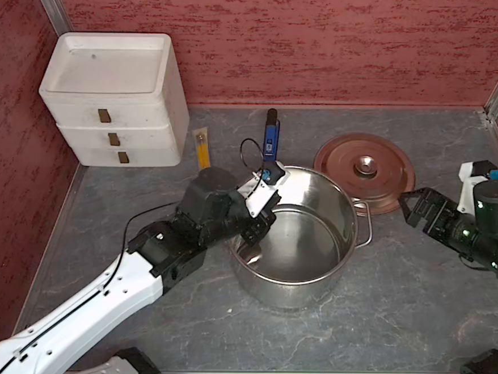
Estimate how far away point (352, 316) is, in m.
0.853
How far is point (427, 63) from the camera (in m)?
1.149
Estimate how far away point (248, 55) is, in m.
1.131
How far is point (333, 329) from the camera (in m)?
0.839
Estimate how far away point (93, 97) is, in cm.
91.3
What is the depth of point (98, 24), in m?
1.051
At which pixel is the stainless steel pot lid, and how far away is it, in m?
(375, 169), 1.069 m
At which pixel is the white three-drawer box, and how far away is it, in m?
(114, 99), 0.914 m
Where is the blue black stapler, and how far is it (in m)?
(273, 124), 1.136 m
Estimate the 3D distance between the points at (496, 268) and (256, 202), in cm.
34.8
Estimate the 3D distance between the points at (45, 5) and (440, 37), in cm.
99.0
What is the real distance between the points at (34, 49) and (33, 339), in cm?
73.6
